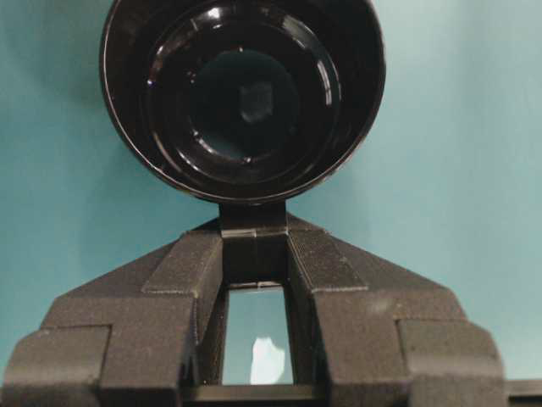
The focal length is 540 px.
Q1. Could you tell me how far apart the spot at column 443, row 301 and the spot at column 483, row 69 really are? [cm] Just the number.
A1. 13.7

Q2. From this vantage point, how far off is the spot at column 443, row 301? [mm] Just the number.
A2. 100

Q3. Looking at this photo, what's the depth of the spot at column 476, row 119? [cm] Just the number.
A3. 20.6

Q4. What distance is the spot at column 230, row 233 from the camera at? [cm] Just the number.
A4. 12.3

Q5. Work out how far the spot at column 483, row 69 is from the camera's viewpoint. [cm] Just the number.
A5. 20.6

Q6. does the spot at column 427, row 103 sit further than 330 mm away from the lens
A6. no

